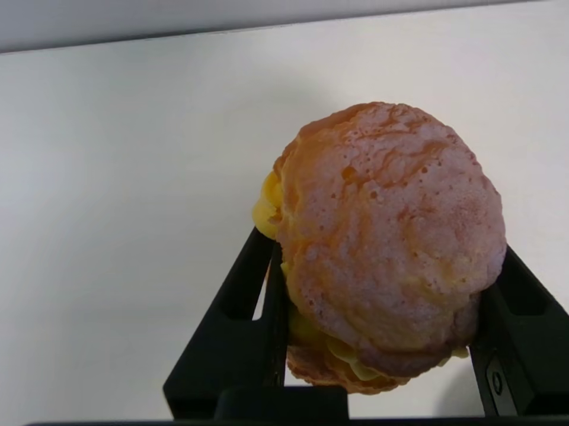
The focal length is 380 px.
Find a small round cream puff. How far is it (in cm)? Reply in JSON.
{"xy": [384, 236], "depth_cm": 8.7}
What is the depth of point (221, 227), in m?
0.210
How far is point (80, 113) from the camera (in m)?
0.221
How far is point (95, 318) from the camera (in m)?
0.216
